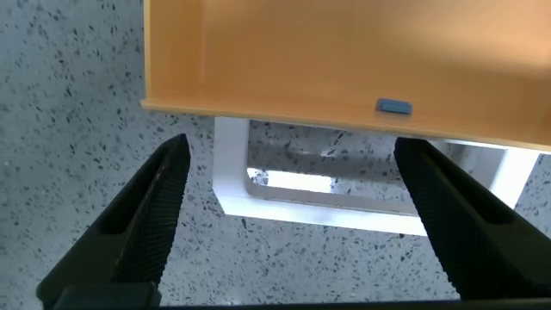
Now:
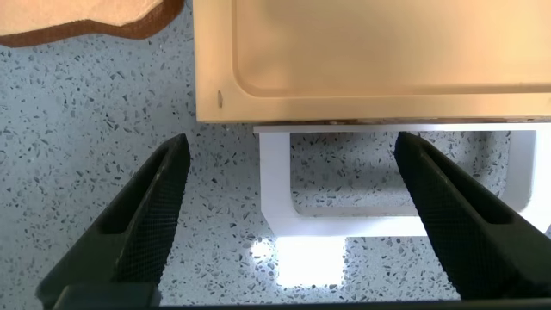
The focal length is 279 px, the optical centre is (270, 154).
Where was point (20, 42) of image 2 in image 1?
out of view
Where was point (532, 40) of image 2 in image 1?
out of view
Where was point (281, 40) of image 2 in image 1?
out of view
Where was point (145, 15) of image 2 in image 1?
out of view
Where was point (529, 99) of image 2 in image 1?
out of view
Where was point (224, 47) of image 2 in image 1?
out of view
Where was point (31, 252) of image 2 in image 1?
out of view
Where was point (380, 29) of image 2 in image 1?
out of view
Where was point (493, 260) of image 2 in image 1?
on the gripper
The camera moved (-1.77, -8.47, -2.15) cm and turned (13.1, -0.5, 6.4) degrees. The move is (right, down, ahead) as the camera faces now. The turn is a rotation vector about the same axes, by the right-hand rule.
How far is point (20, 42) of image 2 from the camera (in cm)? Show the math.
In image 1: out of view, so can't triangulate
Depth ≈ 16.0 cm
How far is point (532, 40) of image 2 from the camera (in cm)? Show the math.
In image 1: out of view, so can't triangulate
Depth ≈ 9.8 cm
